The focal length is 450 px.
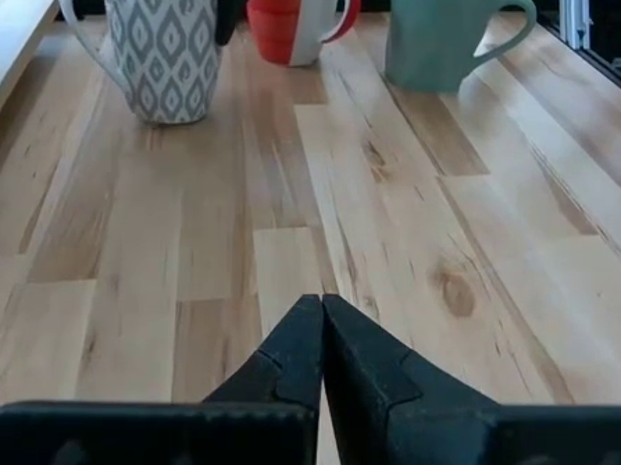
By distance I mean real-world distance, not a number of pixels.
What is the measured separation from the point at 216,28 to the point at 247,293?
7.13 inches

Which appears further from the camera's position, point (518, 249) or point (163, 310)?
point (518, 249)

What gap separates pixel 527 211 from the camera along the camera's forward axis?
12.08 inches

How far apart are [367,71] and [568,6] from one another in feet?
0.841

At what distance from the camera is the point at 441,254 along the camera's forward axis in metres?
0.274

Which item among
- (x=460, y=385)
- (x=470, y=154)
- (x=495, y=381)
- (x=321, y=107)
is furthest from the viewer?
(x=321, y=107)

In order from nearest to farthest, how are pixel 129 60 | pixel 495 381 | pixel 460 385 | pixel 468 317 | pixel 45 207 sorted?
pixel 460 385
pixel 495 381
pixel 468 317
pixel 45 207
pixel 129 60

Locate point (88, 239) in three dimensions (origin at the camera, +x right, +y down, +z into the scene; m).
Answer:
(-0.132, 0.004, 0.258)

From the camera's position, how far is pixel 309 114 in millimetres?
372

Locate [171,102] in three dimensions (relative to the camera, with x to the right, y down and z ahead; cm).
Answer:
(-10.1, -9.5, 32.3)

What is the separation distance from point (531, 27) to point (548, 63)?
0.082 meters

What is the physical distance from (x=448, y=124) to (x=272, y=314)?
0.771 ft

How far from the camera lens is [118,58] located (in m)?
0.308

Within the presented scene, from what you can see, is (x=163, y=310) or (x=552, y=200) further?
(x=552, y=200)

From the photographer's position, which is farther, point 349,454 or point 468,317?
point 468,317

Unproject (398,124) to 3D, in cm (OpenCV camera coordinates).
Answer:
(7.0, -8.8, 37.1)

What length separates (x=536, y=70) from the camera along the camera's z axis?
0.459 m

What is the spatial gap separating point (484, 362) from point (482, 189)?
138mm

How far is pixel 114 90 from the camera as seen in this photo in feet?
1.237

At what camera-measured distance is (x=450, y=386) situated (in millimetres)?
64

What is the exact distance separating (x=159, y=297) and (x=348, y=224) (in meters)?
0.122

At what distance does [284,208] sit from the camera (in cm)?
29.0

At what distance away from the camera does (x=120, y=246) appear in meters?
0.257
